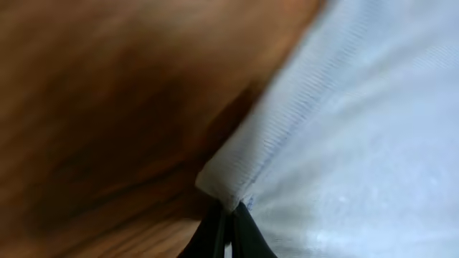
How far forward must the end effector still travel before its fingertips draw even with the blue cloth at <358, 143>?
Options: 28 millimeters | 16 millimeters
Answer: 16 millimeters
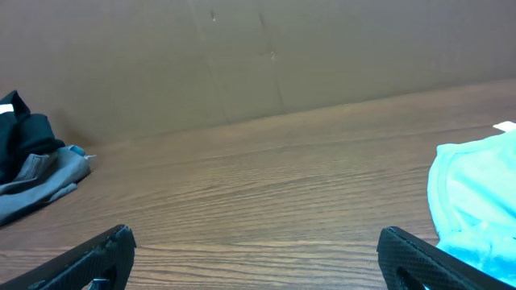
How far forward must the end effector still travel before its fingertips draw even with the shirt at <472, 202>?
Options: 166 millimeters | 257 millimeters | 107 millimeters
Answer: 166 millimeters
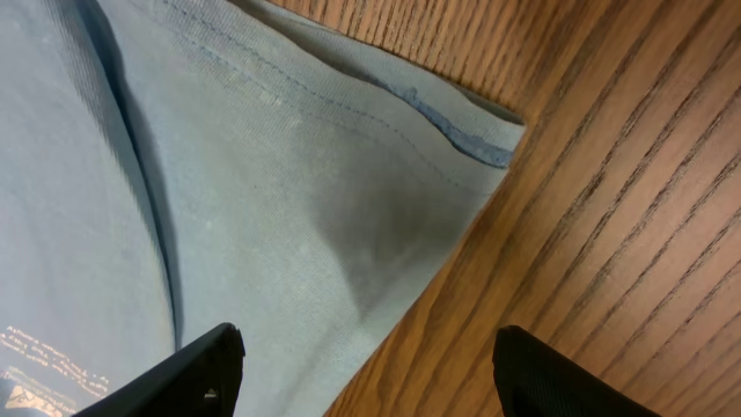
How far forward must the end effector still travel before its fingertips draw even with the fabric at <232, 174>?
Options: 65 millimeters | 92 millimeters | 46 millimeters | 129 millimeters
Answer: 65 millimeters
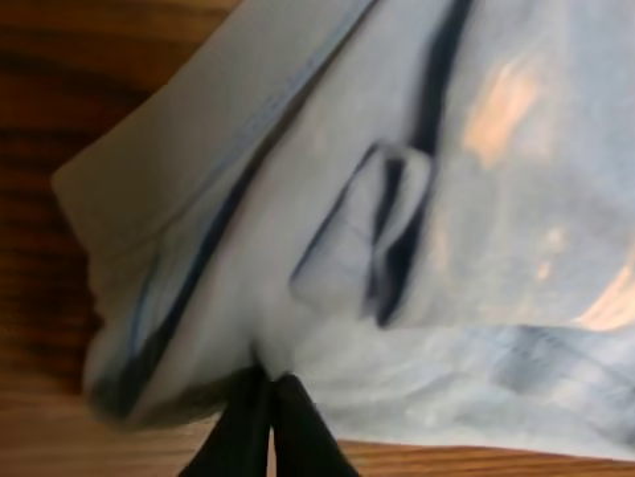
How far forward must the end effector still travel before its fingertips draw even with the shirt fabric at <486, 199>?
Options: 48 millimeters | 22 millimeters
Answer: 22 millimeters
